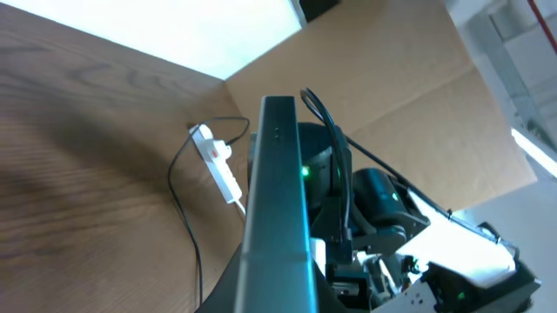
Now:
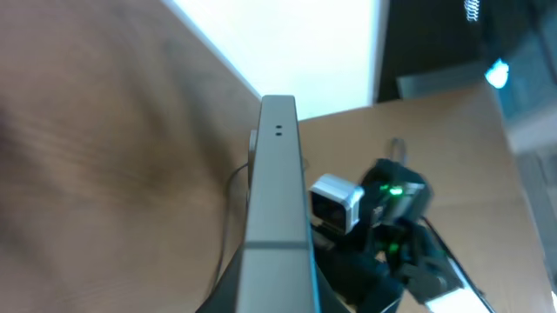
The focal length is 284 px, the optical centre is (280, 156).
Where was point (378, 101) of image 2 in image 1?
[308, 19]
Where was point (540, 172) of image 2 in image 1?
[494, 28]
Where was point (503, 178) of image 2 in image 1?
[452, 55]
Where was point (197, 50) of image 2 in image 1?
[56, 47]
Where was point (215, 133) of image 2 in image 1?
[128, 132]
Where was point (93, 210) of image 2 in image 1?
out of view
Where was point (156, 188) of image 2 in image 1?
[63, 231]
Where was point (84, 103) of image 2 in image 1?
out of view
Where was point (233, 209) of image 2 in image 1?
[186, 199]
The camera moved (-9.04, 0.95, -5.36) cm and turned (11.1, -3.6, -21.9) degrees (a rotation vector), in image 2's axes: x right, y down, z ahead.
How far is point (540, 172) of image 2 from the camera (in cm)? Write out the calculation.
In image 1: (494, 28)
Lens distortion: small
Without the rotation = (494, 28) rotated by (-11.1, 3.6, 21.9) degrees = (537, 174)
Parallax in x = 537 − 540 = -3 px, too small to triangulate
Estimated depth ≈ 274.6 cm
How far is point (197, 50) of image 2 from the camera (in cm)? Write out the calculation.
In image 1: (56, 47)
Lens distortion: small
Without the rotation = (56, 47) rotated by (-11.1, 3.6, 21.9) degrees = (138, 46)
Parallax in x = 138 − 197 = -59 px
Pixels from centre = 138 − 280 = -142 px
Depth = (focal length × move right − pixels from centre × move ahead) ÷ parallax = (284 × (-9.04) − (-142) × (-5.36)) ÷ (-59) = (-2567.36 − 761.12) ÷ (-59) = -3328.48 ÷ (-59) = 56.4 cm
